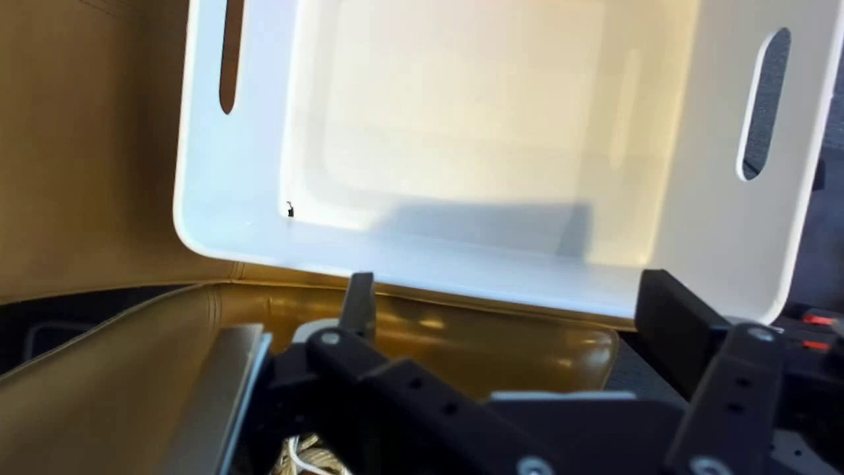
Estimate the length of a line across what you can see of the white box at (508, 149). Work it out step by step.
True span ≈ 38.3 cm
Edge pixels: (180, 137), (816, 161)
Span in pixels = √((816 − 180)² + (161 − 137)²) = 636 px
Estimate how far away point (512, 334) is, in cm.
47.3
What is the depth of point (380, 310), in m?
0.479
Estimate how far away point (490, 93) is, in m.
0.443
